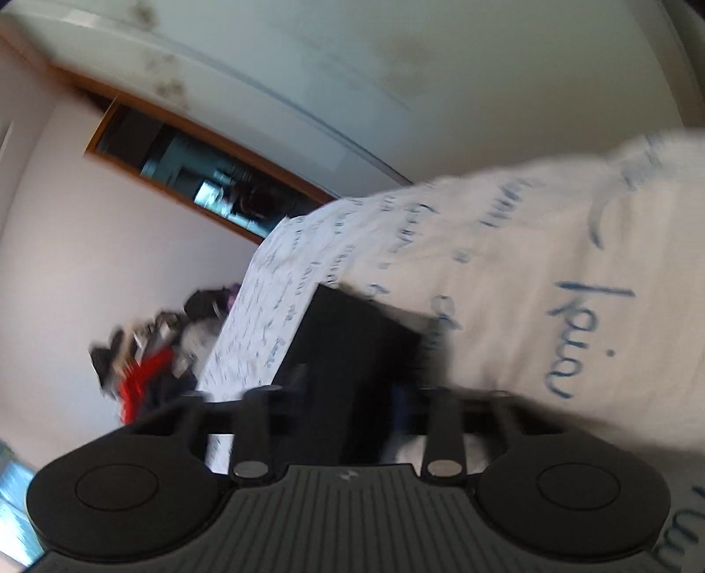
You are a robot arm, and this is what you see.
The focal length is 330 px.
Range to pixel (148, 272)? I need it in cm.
Maybe 220.8 cm.

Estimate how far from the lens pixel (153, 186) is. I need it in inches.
82.6 in from the camera.

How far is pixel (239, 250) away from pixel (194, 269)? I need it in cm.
It comes to 39.2 cm.

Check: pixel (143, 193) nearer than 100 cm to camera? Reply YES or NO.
NO

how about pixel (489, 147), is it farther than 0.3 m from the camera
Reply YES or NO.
YES

